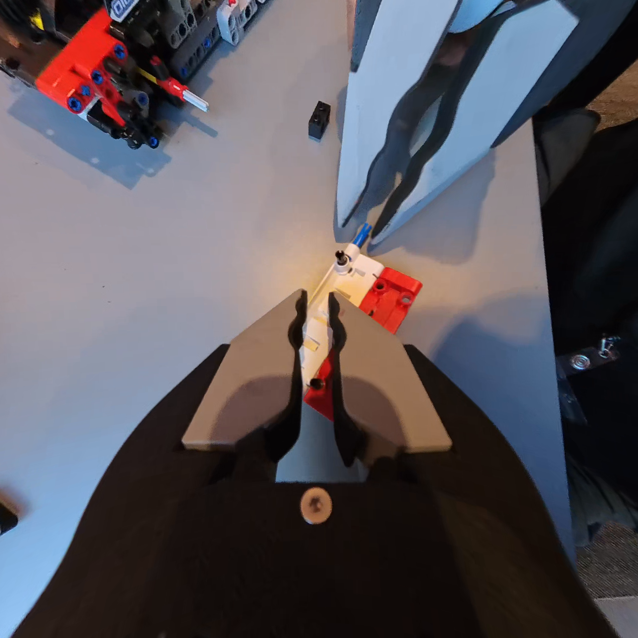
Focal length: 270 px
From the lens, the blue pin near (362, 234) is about 16 centimeters away.
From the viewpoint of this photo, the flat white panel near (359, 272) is 16 centimeters away.
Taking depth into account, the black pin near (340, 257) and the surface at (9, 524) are 22 centimeters apart.
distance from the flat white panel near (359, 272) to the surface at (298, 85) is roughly 13 centimeters
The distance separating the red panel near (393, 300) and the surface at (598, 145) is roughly 24 centimeters.
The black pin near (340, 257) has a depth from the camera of 15 centimeters.
